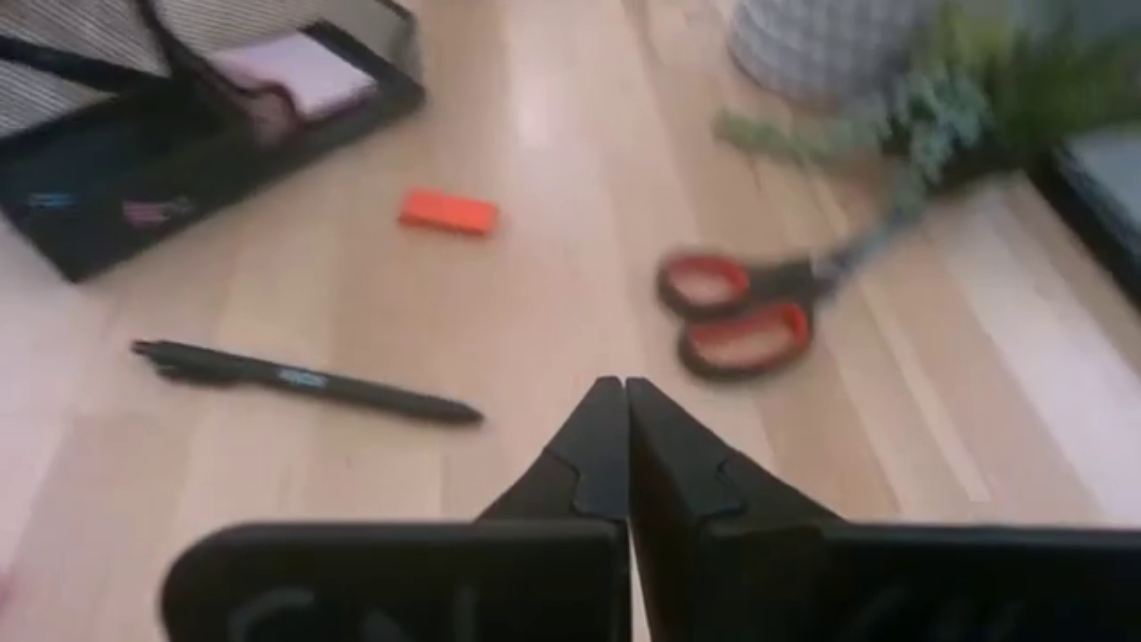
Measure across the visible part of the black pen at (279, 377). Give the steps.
Real size ≈ 14.2 cm
Edges: (138, 354), (477, 411)
Size in pixels = sqrt((477 - 138)^2 + (411 - 354)^2) = 344 px
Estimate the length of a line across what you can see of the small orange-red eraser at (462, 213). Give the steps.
Real size ≈ 4.9 cm
Edges: (403, 204), (497, 219)
Size in pixels = sqrt((497 - 403)^2 + (219 - 204)^2) = 95 px
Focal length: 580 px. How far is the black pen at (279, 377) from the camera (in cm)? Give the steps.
Distance from the camera = focal length * real size / size in pixels = 580 * 14.2 / 344 = 23.9 cm
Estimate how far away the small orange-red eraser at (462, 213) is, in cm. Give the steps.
Distance from the camera = focal length * real size / size in pixels = 580 * 4.9 / 95 = 29.9 cm
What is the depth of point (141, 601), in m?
0.191
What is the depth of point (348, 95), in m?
0.334
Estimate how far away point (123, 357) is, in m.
0.239
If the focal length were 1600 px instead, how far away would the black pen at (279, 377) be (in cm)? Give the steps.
Distance from the camera = focal length * real size / size in pixels = 1600 * 14.2 / 344 = 66.0 cm
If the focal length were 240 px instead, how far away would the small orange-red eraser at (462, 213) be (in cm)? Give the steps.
Distance from the camera = focal length * real size / size in pixels = 240 * 4.9 / 95 = 12.4 cm
